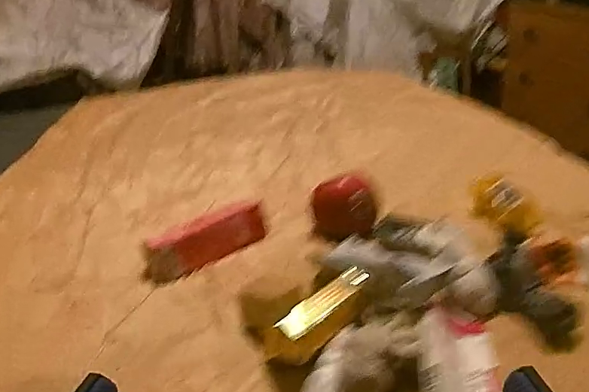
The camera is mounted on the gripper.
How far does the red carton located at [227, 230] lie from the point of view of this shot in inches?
I'd estimate 18.4 inches.
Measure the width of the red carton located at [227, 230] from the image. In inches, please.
Around 1.8 inches across.
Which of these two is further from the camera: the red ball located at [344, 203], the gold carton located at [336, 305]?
The red ball, it's more distant.
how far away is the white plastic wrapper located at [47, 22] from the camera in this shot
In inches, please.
About 67.8 inches from the camera.
